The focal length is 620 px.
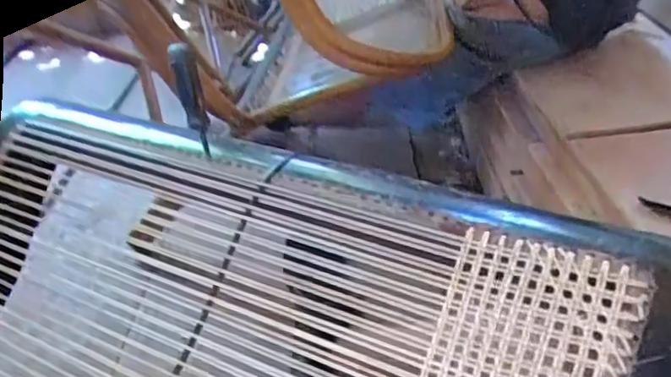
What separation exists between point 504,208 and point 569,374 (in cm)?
15.0

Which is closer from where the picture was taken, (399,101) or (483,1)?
(483,1)

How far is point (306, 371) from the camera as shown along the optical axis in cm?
49.4

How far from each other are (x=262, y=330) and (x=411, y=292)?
0.133 metres

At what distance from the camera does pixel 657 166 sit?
93.7 cm

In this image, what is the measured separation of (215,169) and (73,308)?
0.635 feet

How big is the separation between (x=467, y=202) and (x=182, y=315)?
27.2 cm

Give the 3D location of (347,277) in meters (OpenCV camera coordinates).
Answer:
(0.010, 0.074, 0.514)

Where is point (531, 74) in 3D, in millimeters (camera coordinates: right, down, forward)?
(369, -213, 1164)

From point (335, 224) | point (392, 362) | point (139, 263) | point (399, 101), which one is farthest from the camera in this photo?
point (399, 101)

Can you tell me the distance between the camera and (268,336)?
52.0 centimetres

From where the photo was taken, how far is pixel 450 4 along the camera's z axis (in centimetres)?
123.9

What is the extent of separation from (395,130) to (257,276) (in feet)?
3.366

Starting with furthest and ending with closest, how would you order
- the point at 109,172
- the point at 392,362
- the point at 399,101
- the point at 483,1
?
the point at 399,101 > the point at 483,1 > the point at 109,172 > the point at 392,362

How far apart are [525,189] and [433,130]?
1.516 feet

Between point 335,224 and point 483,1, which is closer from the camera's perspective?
point 335,224

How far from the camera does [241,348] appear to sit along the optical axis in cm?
52.4

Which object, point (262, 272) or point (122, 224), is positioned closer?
point (262, 272)

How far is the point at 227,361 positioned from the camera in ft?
1.717

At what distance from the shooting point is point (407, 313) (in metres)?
0.484

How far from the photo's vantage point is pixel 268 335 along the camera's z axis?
52.1 cm

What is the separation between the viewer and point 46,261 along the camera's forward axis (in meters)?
0.644

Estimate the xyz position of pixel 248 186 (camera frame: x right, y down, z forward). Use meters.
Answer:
(-0.082, -0.002, 0.587)
